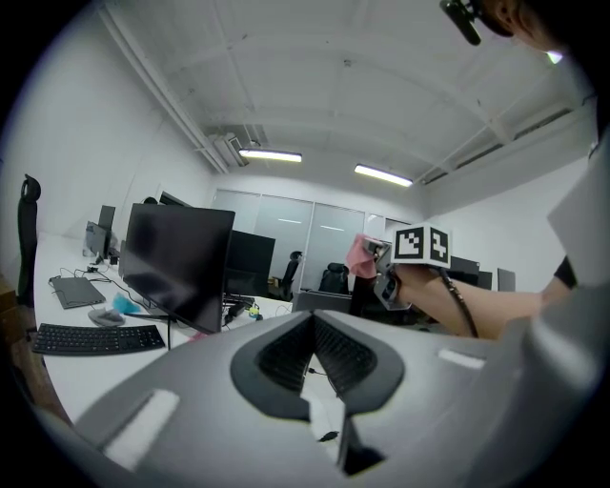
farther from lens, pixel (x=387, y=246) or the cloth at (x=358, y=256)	cloth at (x=358, y=256)
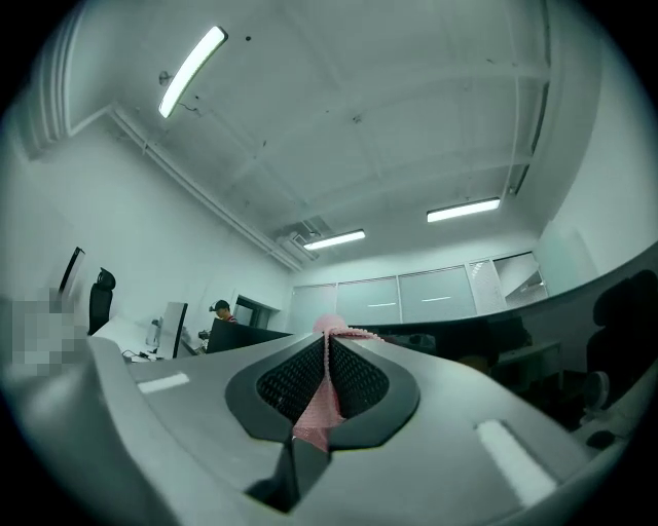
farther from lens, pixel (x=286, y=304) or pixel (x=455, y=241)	pixel (x=286, y=304)
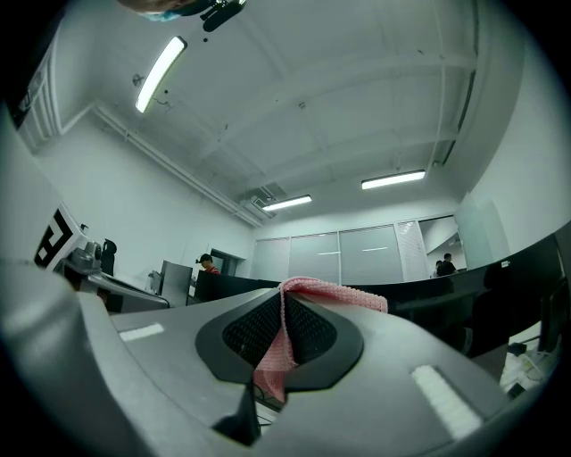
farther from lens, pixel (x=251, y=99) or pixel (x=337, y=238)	pixel (x=337, y=238)
